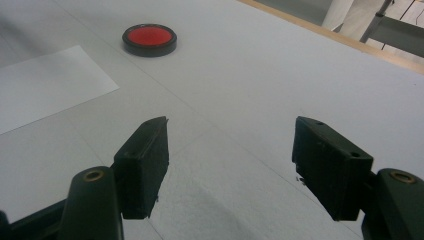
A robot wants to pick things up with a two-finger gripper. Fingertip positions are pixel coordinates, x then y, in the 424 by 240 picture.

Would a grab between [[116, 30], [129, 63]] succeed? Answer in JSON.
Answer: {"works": false, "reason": "slips"}

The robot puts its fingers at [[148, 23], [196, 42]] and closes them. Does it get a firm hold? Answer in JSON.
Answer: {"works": false, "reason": "slips"}

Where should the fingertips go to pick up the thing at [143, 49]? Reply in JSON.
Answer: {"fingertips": [[114, 43], [184, 41]]}

